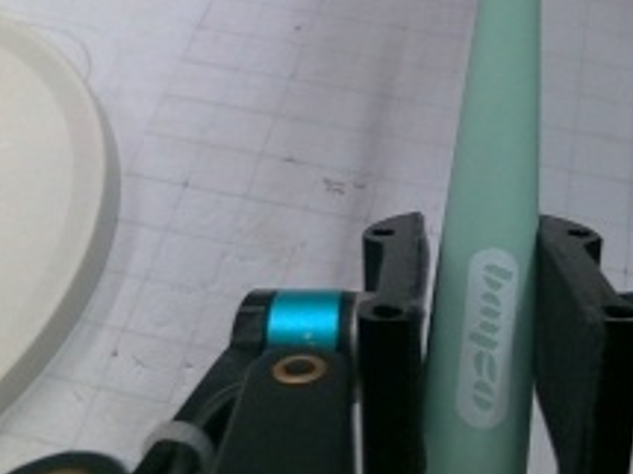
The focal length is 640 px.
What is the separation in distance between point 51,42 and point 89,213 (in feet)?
0.323

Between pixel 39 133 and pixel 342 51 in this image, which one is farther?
pixel 342 51

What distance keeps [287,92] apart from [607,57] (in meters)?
0.138

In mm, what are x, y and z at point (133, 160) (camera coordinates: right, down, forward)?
(-68, -29, 258)

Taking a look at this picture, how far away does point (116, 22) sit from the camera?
11.56 inches

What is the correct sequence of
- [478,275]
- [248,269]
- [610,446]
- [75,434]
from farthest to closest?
[248,269] > [75,434] > [478,275] > [610,446]

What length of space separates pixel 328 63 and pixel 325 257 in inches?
3.57

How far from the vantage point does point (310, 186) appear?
0.801ft

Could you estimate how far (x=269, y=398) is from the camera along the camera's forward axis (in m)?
0.065

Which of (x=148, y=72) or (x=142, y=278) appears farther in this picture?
(x=148, y=72)

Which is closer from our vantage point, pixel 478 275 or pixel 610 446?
pixel 610 446

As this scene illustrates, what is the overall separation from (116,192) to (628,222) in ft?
0.622

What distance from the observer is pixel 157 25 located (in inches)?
11.46

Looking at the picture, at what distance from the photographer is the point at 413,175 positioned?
0.794 feet

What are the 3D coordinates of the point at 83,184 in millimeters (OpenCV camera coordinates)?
(-81, -19, 242)

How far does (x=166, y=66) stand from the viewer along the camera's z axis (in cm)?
27.9

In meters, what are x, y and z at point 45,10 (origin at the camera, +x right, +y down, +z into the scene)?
(-0.117, -0.100, 0.301)

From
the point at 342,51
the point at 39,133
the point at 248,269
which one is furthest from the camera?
the point at 342,51

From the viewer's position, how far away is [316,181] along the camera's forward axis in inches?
9.66

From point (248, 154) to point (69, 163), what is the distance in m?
0.063

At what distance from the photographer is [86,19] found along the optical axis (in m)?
0.296

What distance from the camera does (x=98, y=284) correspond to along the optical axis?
234 millimetres

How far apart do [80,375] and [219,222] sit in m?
0.068
